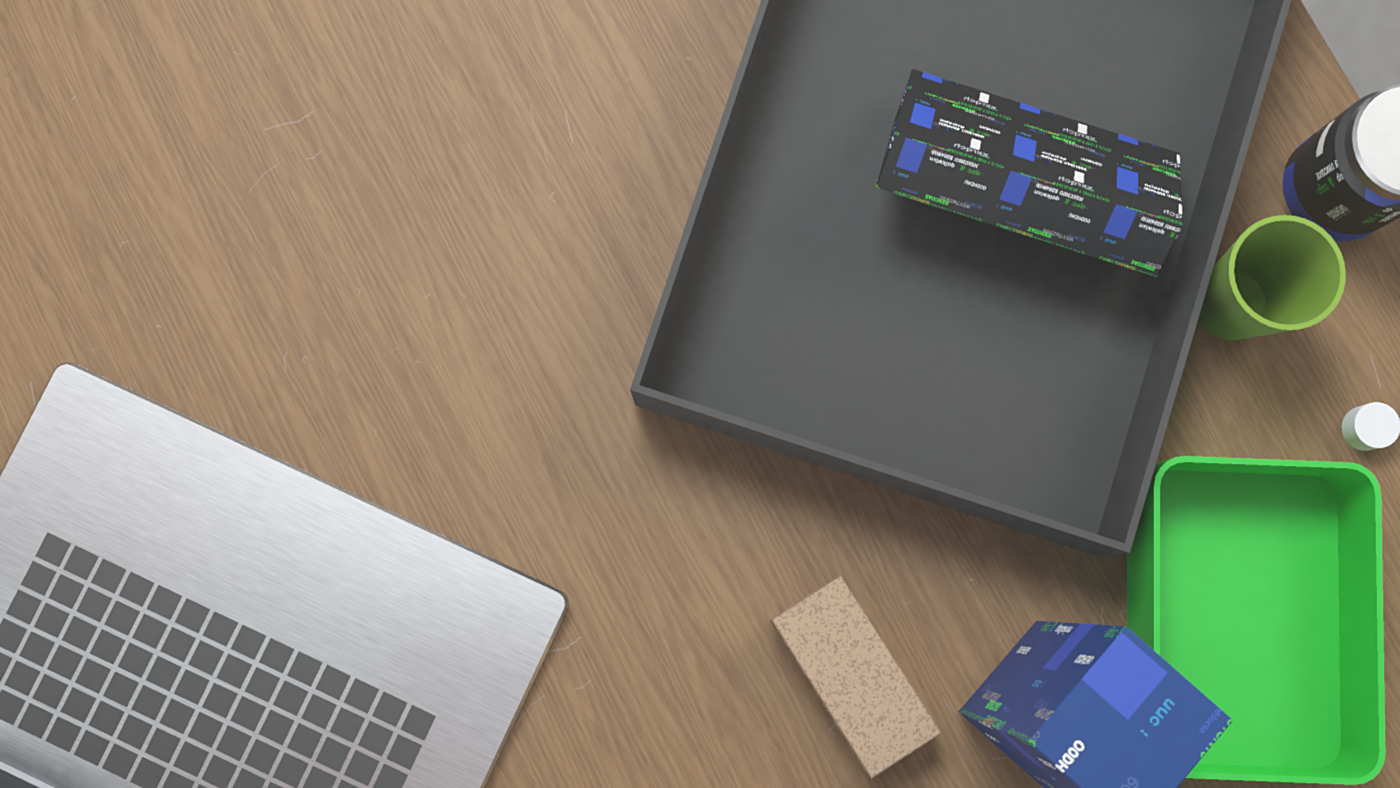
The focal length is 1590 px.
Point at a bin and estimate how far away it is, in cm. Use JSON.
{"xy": [1269, 610], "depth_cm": 97.1}
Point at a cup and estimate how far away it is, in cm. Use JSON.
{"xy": [1274, 280], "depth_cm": 97.8}
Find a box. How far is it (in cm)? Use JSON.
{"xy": [1094, 710], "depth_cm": 76.1}
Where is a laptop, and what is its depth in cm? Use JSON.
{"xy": [238, 616], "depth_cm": 96.1}
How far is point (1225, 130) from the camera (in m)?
0.986
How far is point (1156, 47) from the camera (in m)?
1.017
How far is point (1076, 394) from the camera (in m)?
0.988
